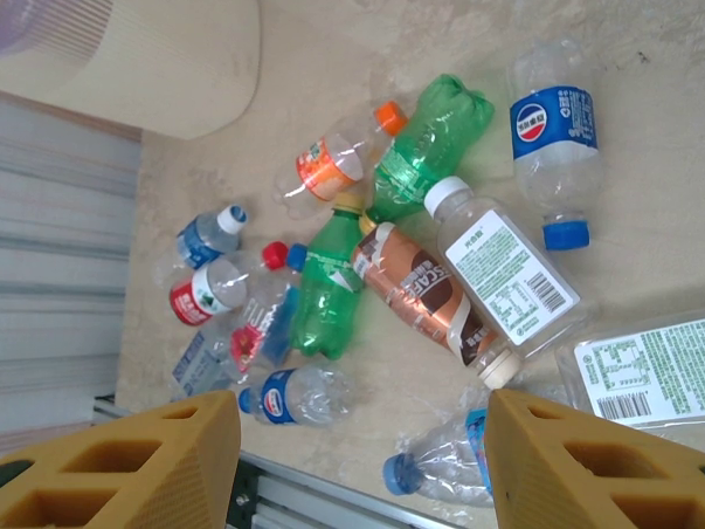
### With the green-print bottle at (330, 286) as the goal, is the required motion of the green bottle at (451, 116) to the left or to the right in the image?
Left

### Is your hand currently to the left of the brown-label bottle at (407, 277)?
Yes

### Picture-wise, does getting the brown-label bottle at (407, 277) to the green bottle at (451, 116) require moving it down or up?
Up

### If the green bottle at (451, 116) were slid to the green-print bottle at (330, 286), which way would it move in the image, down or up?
Down

